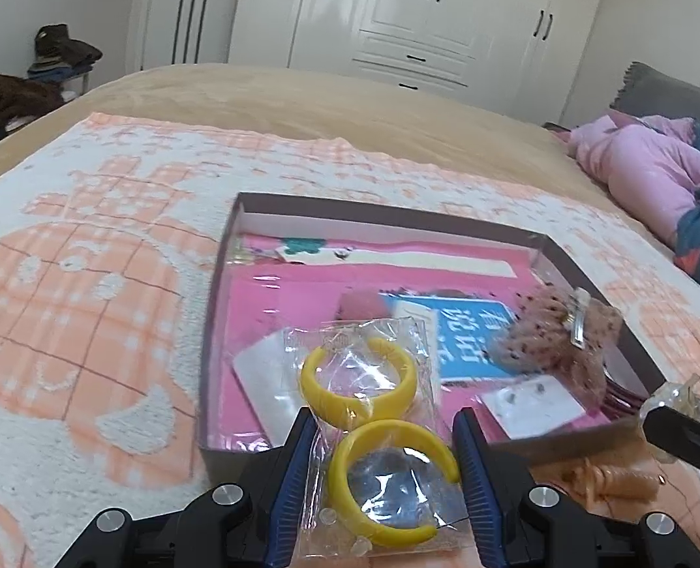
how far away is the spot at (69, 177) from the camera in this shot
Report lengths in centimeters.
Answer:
Approximately 36.5 centimeters
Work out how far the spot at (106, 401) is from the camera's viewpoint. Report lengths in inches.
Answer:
Approximately 6.9 inches
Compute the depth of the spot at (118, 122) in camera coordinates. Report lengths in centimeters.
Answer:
Approximately 55.0 centimeters
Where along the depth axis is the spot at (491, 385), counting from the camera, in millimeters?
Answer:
Approximately 239 millimeters
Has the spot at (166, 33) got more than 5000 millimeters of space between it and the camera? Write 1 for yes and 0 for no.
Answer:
0
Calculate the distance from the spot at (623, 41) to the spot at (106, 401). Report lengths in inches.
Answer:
Approximately 120.4 inches
